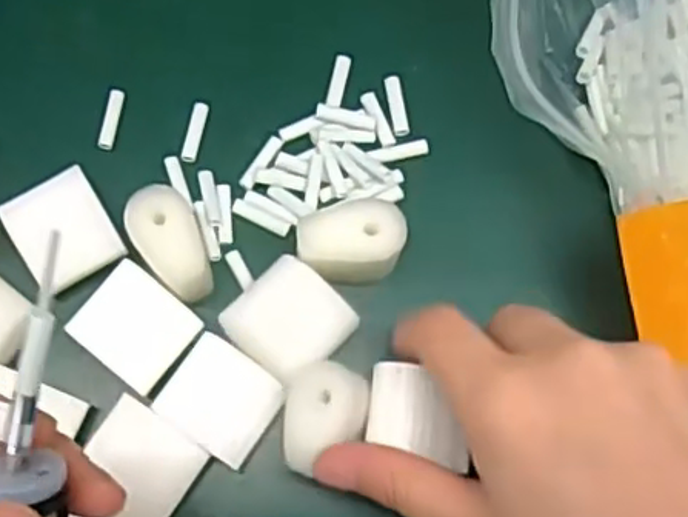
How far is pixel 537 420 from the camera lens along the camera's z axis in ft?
0.773

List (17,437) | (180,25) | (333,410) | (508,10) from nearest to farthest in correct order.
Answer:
(17,437)
(333,410)
(508,10)
(180,25)

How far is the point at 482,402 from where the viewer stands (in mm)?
245

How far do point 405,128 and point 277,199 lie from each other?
56 millimetres

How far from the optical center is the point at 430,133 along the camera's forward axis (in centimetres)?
34.2

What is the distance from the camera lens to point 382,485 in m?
0.264

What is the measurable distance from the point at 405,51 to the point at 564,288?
10.9 centimetres

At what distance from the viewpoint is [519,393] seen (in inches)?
9.49

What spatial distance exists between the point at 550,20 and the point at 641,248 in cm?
9.4

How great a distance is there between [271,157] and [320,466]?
12.0 centimetres

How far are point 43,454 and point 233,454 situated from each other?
0.372 feet

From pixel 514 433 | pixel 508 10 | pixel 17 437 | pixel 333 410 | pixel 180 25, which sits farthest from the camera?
pixel 180 25

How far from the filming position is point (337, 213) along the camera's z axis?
11.95 inches

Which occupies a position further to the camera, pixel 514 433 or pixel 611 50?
pixel 611 50

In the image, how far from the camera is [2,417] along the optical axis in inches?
7.23

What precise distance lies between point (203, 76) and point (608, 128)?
15.2cm

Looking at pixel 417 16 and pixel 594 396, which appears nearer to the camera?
pixel 594 396

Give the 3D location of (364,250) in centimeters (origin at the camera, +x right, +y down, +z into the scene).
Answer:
(0.7, -0.3, 30.2)

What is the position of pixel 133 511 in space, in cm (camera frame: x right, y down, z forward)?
(-6.9, 8.3, 28.9)

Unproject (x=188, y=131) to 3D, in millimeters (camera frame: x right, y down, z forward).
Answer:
(-59, -48, 337)

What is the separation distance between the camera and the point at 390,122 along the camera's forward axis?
342mm

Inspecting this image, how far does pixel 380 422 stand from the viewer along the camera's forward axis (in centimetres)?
29.5
